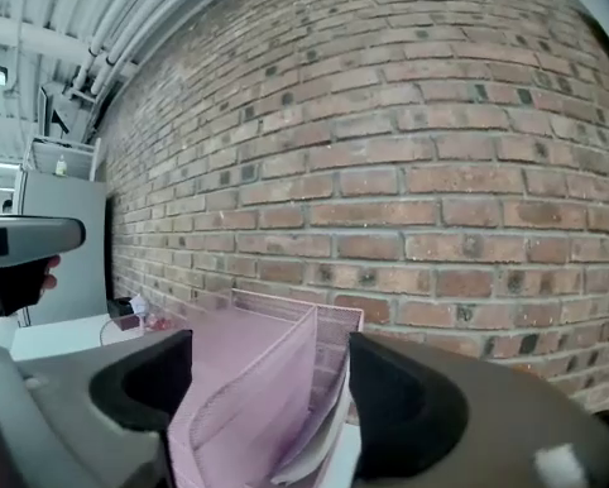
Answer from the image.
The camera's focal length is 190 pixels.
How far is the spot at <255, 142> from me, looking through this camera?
I'd say 42.9 cm.
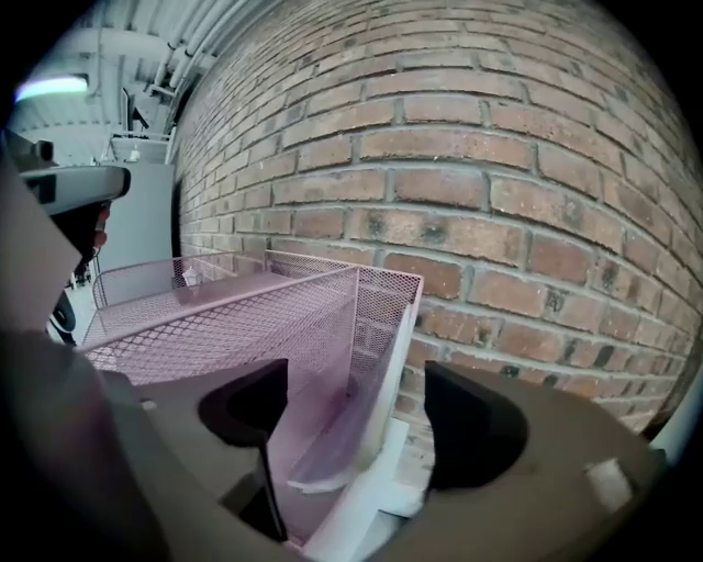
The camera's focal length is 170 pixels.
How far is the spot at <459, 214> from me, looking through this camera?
I'd say 17.1 cm.
